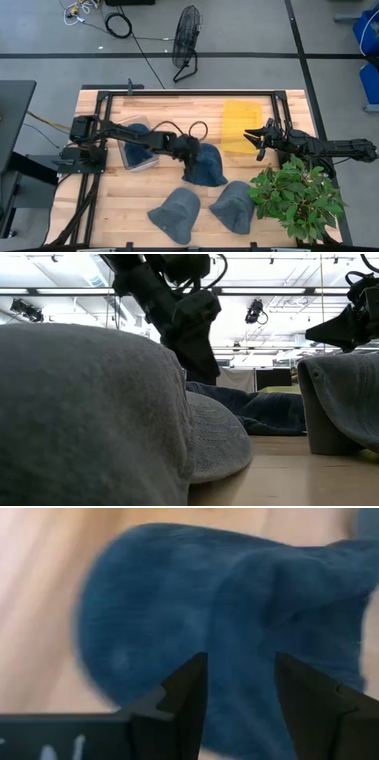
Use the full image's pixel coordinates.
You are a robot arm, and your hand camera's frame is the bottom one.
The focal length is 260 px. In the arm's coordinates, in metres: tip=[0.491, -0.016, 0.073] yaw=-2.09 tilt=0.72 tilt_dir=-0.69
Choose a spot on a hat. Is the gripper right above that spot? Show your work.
Hat: at (225, 618)
Going straight down, the gripper lands at: (225, 678)
Offset right in the image ≈ -0.002 m
Offset up in the image ≈ 0.033 m
Image right, in the arm's axes = (cos(yaw), sin(yaw)) = (cos(-2.09), sin(-2.09)) = (-0.496, -0.868)
Image up, in the arm's axes = (-sin(yaw), cos(yaw)) = (0.868, -0.496)
Move = offset right · image right + offset up · image up = -0.002 · (-0.496, -0.868) + 0.033 · (0.868, -0.496) = (0.030, -0.015) m
Goal = tip + move = (0.491, -0.016) + (0.030, -0.015) = (0.521, -0.031) m
Length of the move = √(0.030² + (-0.015)²) = 0.034 m
Lined up (within 0.02 m)? 0.034 ≥ 0.02, so no
